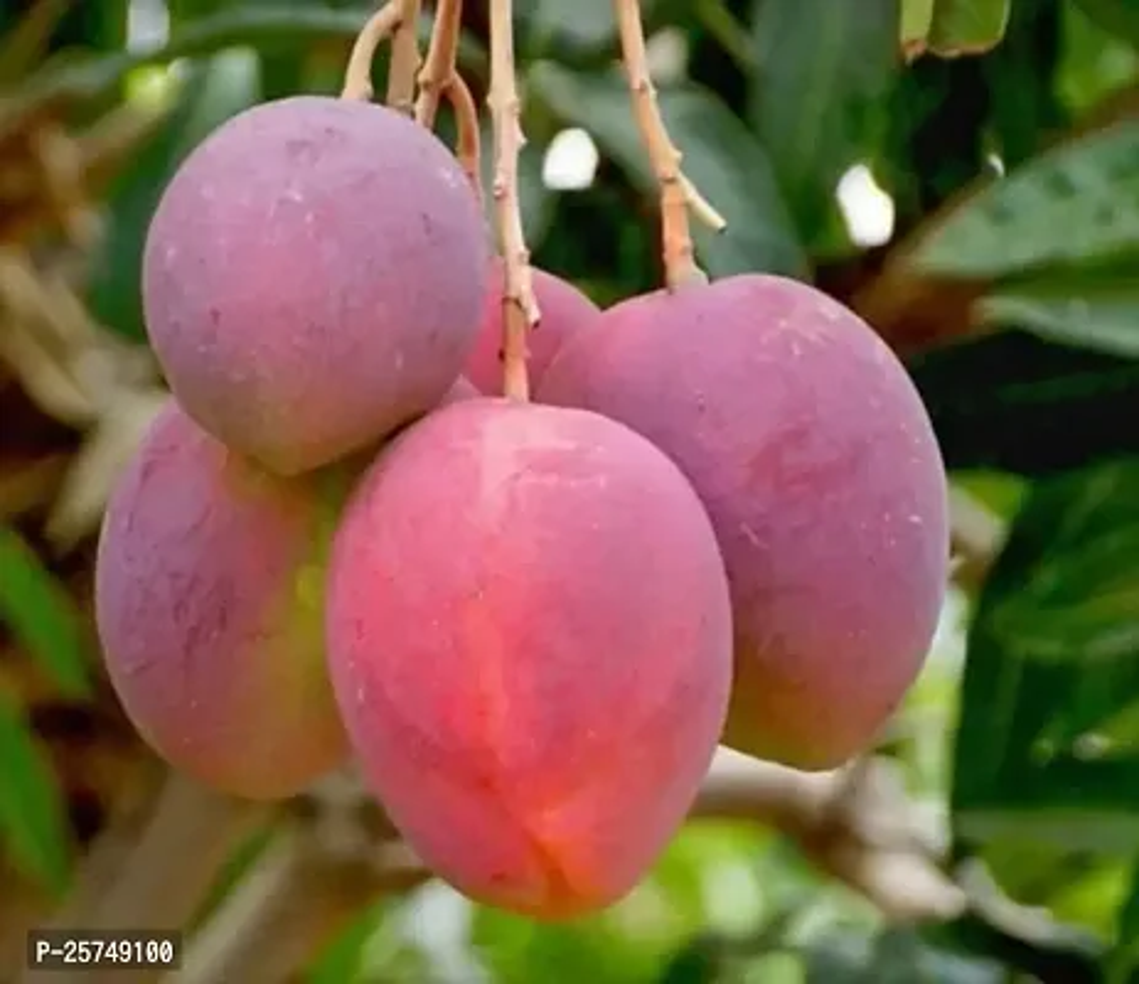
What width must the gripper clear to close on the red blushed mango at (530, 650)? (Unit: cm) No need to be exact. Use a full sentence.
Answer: The width of the red blushed mango at (530, 650) is 8 cm.
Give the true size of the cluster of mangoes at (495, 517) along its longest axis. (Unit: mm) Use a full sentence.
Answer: The longest measurement of the cluster of mangoes at (495, 517) is around 176 mm.
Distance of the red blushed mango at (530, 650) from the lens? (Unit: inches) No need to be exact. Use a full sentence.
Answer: The red blushed mango at (530, 650) lies at roughly 26 in from the camera.
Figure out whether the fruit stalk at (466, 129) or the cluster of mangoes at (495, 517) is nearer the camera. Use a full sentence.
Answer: Of the cluster of mangoes at (495, 517) and the fruit stalk at (466, 129), nearest the camera position is the cluster of mangoes.
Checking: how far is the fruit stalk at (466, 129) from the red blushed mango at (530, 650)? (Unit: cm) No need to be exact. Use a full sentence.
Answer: The fruit stalk at (466, 129) and the red blushed mango at (530, 650) are 16 cm apart.
